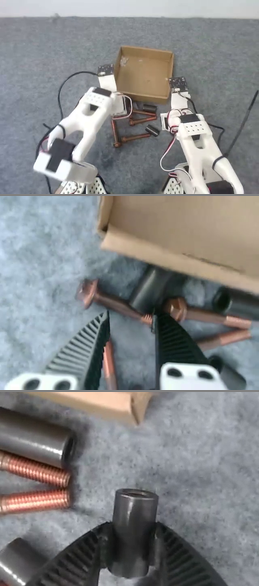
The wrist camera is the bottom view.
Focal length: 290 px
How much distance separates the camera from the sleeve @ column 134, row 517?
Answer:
5 inches.
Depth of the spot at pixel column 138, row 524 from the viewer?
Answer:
5 inches.
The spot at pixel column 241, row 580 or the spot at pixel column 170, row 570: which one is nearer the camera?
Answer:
The spot at pixel column 170, row 570.
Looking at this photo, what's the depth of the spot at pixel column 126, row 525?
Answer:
5 inches.
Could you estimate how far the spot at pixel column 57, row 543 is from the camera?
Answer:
6 inches.
